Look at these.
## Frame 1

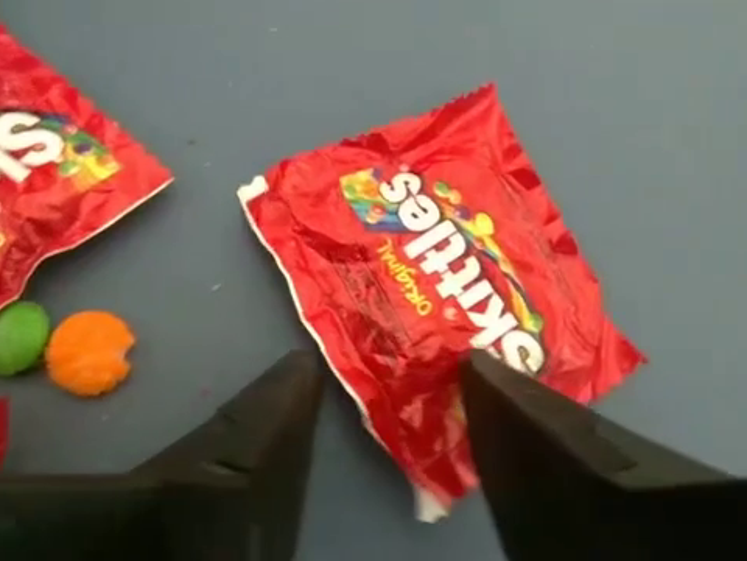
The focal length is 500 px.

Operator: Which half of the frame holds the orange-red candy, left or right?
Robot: Left.
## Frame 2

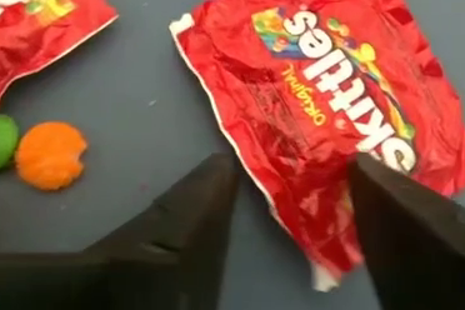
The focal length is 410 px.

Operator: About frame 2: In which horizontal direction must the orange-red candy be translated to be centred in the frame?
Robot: Right.
